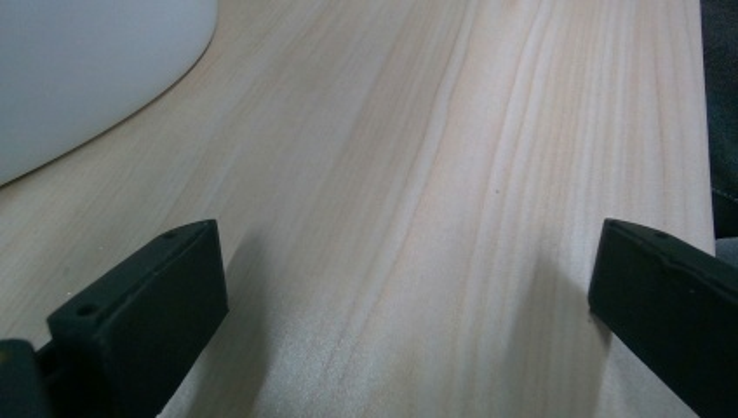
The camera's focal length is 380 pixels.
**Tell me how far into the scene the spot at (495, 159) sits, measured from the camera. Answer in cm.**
roughly 11.8 centimeters

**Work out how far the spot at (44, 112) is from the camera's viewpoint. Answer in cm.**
roughly 10.4 centimeters

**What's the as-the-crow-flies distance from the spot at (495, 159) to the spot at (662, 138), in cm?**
roughly 5.7 centimeters

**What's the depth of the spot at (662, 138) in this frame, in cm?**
roughly 12.3 centimeters

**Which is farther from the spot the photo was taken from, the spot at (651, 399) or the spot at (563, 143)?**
the spot at (563, 143)

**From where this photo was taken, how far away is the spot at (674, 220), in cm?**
roughly 10.9 centimeters

